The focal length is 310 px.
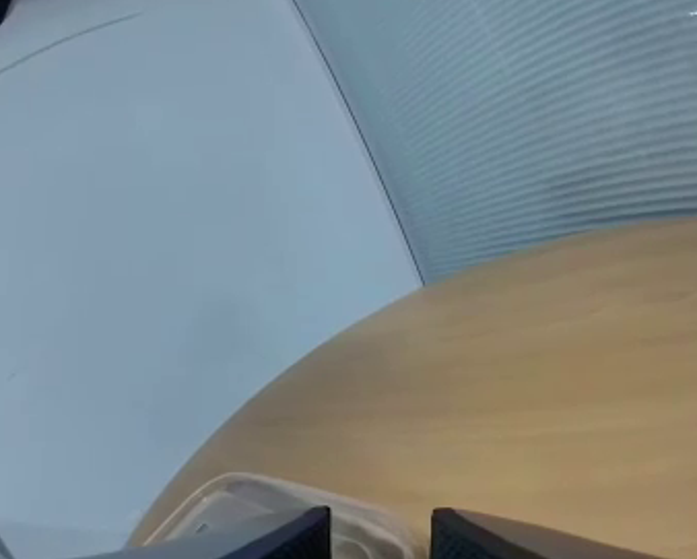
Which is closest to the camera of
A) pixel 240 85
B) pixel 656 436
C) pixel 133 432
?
pixel 656 436

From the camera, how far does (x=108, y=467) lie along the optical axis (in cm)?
77.7

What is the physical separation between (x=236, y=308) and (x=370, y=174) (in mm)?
622

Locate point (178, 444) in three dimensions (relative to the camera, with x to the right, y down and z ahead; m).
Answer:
(-0.583, 0.516, 0.887)

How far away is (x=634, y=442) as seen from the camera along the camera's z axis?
0.108 metres

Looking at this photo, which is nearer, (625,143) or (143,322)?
(625,143)

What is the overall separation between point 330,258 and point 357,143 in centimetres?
40.5

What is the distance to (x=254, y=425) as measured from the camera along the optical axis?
36.1 centimetres

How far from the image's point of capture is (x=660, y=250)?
28.8cm

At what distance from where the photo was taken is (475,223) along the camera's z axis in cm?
79.9

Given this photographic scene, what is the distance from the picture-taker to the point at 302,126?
3.745 feet

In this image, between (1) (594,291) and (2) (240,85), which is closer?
(1) (594,291)

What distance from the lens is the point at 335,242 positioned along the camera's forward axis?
1.162 m

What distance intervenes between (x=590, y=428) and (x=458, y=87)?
770 mm

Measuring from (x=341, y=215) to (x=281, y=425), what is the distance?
94.1 centimetres

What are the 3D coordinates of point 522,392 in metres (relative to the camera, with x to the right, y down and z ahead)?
(0.127, 0.079, 0.194)

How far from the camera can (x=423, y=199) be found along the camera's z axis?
91.9 centimetres

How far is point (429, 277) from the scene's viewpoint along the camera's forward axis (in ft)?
3.417

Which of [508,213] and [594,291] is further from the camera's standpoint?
[508,213]

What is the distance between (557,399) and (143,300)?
1073 mm

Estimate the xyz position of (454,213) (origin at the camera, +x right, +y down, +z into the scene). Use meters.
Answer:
(0.289, -0.191, 0.845)

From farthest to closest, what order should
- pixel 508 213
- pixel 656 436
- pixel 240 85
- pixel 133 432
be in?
pixel 240 85
pixel 133 432
pixel 508 213
pixel 656 436

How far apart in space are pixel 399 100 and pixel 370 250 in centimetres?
52.9
